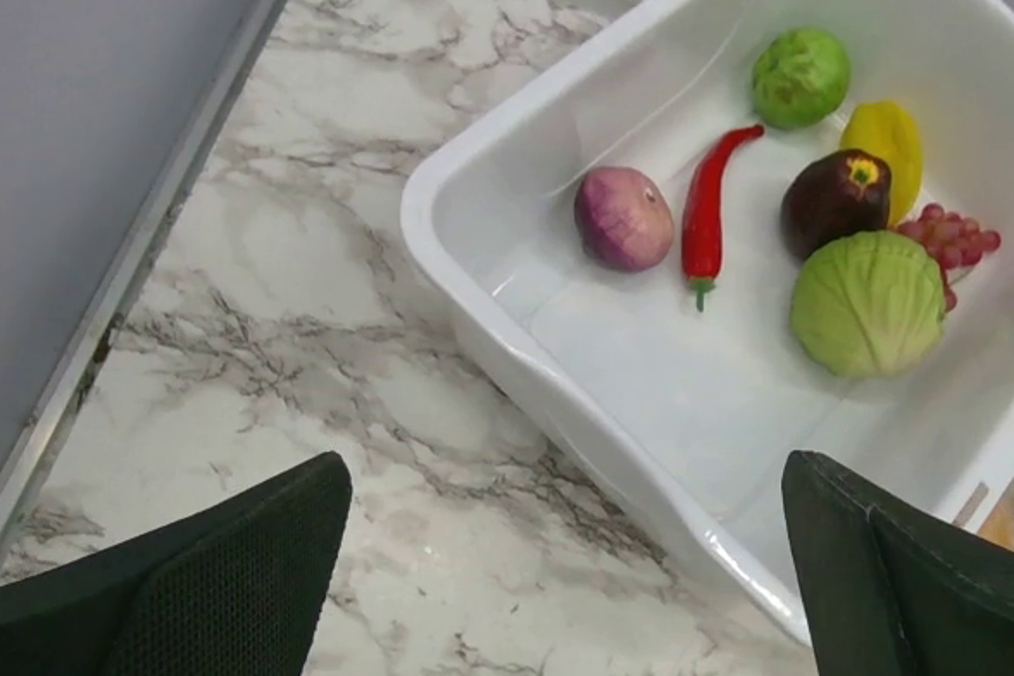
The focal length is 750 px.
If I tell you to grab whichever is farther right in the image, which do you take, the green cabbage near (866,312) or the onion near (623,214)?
the green cabbage
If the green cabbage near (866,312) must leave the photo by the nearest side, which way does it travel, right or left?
right
